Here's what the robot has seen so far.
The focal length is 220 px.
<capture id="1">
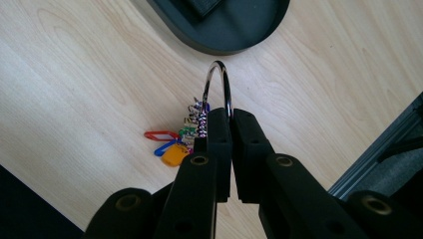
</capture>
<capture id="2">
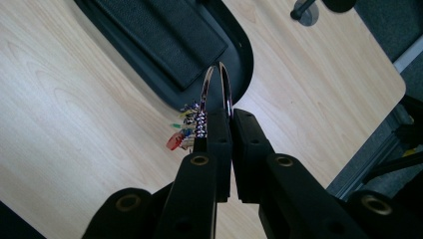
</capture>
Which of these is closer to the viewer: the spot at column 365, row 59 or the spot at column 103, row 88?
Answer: the spot at column 103, row 88
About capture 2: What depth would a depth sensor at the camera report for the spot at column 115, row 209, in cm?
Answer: ~5.4 cm
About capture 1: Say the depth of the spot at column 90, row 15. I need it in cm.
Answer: ~22.9 cm
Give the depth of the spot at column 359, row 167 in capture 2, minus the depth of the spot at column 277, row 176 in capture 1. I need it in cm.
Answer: 113.6 cm
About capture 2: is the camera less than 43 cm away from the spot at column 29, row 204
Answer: yes
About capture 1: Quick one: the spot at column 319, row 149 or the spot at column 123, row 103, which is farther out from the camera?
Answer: the spot at column 319, row 149
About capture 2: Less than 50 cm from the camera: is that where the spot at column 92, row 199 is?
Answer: yes
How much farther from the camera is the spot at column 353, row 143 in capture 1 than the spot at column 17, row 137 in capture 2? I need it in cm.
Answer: 4.8 cm
